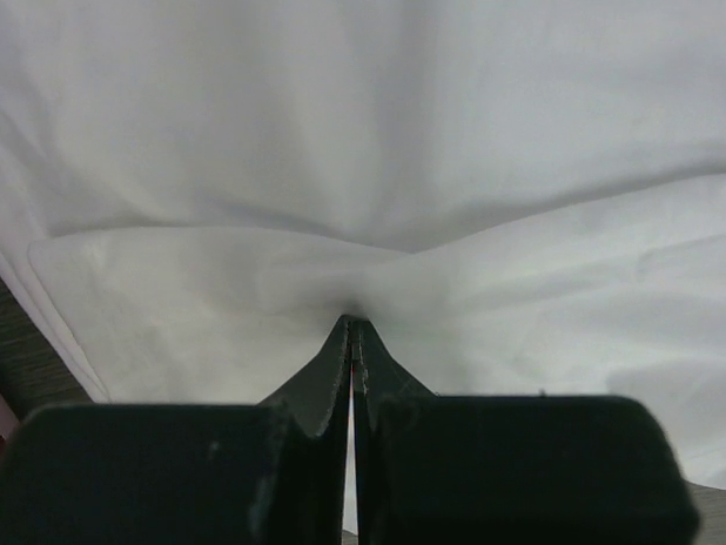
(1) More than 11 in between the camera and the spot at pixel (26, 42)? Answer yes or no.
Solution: no
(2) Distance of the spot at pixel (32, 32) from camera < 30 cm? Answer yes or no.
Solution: yes
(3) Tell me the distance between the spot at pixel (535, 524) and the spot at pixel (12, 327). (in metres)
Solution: 0.196 m
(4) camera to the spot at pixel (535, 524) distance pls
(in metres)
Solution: 0.029 m
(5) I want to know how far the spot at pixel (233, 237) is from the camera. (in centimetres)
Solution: 13.8 cm
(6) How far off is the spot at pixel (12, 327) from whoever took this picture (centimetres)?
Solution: 16.7 cm
